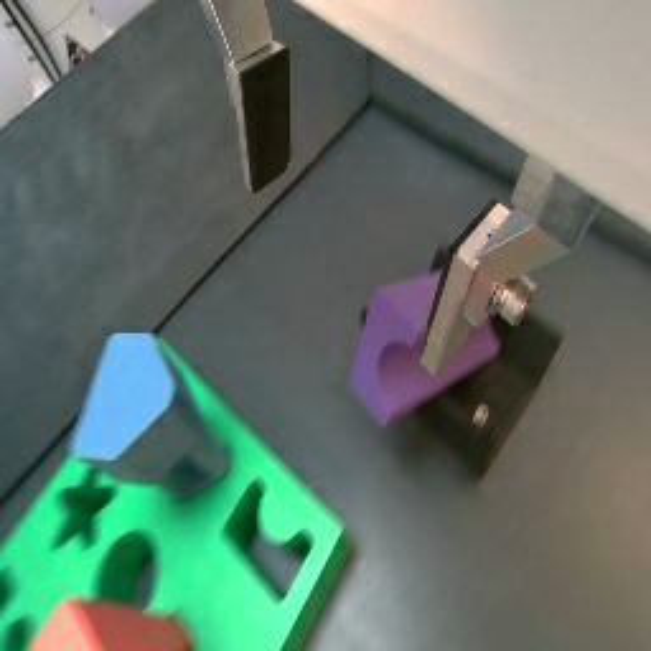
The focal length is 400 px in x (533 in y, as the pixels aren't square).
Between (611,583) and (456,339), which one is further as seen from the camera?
(611,583)

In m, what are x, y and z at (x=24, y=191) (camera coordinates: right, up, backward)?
(-0.298, 0.104, -0.399)

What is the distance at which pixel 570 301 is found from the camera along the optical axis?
1.185 feet

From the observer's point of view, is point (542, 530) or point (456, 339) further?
point (542, 530)

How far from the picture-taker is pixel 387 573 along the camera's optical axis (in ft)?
1.00

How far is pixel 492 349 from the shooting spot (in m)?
0.34

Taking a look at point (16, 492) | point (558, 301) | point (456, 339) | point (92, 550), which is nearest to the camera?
point (456, 339)

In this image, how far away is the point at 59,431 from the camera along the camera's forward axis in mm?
421

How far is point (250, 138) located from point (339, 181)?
352mm

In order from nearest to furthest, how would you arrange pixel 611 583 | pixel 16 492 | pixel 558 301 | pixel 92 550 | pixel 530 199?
pixel 530 199 < pixel 611 583 < pixel 92 550 < pixel 558 301 < pixel 16 492

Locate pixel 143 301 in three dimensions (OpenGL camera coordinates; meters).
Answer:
(-0.195, 0.023, -0.444)

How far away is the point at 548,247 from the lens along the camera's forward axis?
3.69 inches

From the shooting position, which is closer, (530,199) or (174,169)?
(530,199)

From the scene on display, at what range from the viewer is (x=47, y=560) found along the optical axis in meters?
0.32

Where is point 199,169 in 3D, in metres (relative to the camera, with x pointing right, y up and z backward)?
(-0.136, 0.138, -0.457)

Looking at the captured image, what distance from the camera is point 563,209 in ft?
0.29

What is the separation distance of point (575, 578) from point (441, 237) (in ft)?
0.84

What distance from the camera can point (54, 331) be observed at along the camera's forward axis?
414 millimetres

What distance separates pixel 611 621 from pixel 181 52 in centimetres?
54.7

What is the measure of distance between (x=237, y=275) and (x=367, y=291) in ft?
0.51

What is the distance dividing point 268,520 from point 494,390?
7.99 inches

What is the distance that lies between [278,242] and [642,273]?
0.36 meters

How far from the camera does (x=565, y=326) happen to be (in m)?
0.35
